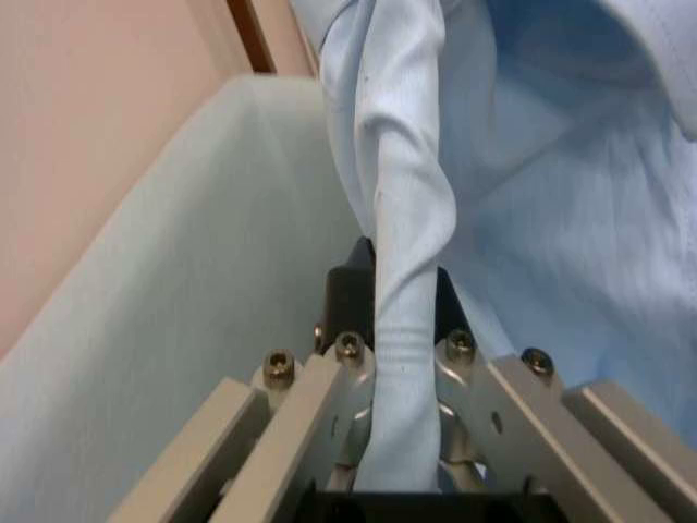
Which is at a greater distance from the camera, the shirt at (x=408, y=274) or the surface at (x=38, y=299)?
surface at (x=38, y=299)
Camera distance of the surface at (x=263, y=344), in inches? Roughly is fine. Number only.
24
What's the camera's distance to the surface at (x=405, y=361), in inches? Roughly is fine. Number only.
4
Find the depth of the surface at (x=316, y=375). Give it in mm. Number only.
85
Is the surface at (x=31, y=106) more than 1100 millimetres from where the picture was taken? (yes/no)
No
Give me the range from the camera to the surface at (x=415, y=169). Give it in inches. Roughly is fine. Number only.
4
